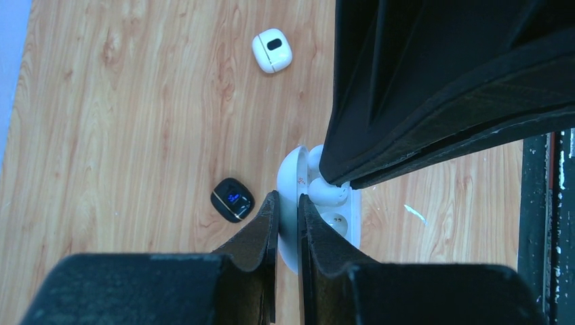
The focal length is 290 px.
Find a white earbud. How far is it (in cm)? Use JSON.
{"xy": [328, 196], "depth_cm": 14.8}
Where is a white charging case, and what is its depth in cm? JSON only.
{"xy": [298, 172], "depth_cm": 14.3}
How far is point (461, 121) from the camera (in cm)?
6.4
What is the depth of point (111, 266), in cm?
3.4
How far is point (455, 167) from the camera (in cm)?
34.0
